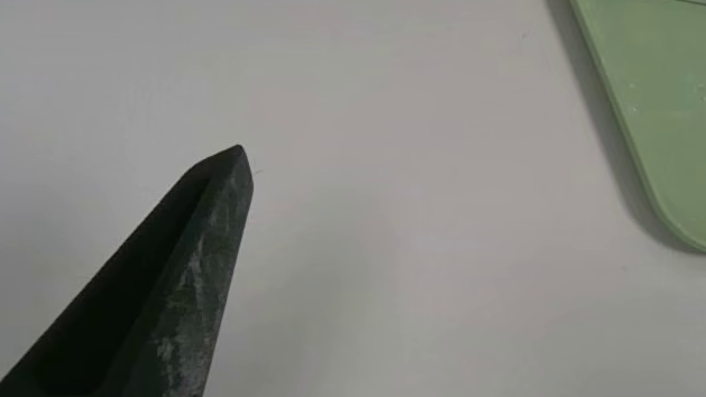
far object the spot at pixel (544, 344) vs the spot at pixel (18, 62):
the spot at pixel (18, 62)
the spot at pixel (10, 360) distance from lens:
28.9 cm
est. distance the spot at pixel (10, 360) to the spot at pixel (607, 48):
26.3 cm
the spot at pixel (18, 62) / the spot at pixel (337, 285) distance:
16.2 cm
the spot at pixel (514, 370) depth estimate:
26.7 cm
